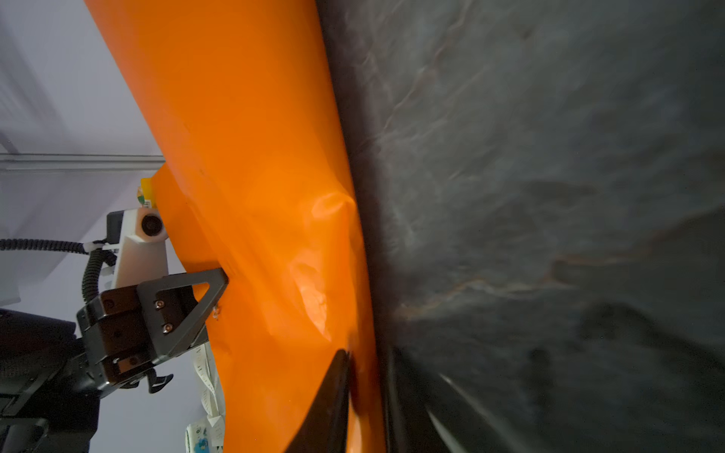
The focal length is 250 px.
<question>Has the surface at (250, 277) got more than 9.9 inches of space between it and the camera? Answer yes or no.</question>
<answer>no</answer>
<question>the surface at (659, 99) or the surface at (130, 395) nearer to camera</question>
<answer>surface at (659, 99)</answer>
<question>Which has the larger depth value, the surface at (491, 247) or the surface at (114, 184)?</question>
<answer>surface at (114, 184)</answer>
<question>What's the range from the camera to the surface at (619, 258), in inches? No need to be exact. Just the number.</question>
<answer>2</answer>
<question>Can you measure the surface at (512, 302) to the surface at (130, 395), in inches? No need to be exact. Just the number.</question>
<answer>36</answer>
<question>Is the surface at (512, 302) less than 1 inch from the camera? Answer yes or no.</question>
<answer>no</answer>
